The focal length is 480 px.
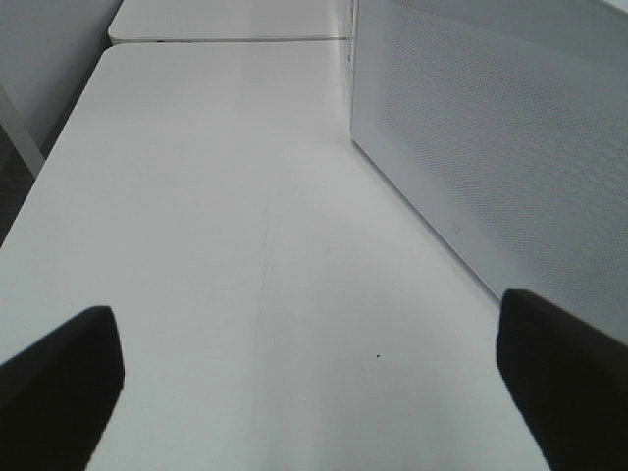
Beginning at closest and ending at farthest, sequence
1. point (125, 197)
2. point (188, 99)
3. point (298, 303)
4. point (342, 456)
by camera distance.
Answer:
point (342, 456) → point (298, 303) → point (125, 197) → point (188, 99)

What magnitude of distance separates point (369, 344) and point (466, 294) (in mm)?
92

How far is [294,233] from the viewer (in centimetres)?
44.1

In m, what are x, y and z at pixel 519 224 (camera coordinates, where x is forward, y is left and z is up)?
(0.338, -0.144, -0.007)

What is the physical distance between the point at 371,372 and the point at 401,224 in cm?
14.5

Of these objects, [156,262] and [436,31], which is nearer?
[436,31]

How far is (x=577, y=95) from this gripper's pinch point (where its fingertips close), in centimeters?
22.3

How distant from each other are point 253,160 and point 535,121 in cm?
29.1

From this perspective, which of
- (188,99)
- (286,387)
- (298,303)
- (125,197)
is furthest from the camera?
(188,99)

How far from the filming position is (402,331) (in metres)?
0.373

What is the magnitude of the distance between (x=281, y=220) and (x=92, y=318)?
1.130 ft

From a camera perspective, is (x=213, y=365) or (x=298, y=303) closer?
(x=213, y=365)

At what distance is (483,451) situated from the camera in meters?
0.314

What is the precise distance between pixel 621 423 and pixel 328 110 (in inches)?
20.02

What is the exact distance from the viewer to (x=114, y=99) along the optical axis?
0.589 meters

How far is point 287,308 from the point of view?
0.389 meters

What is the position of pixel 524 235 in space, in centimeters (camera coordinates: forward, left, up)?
(33.7, -14.7, -1.5)

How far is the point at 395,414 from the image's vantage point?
331 mm

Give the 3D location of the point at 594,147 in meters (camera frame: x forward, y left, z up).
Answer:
(0.265, -0.153, 0.036)

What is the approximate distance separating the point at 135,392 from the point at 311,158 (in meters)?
0.275

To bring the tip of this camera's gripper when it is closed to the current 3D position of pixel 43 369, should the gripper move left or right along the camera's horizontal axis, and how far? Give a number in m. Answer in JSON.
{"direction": "left", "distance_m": 0.049}

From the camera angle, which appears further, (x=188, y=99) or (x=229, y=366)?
(x=188, y=99)

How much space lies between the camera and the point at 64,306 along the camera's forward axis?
1.298ft

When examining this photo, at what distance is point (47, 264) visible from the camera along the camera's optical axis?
42.6 centimetres

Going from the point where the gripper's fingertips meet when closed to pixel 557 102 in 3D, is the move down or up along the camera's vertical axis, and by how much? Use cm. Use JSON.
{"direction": "up", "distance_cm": 9.5}

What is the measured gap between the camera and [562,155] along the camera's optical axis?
0.285m

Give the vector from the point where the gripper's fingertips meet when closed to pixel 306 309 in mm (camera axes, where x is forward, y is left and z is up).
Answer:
(267, 4, -45)
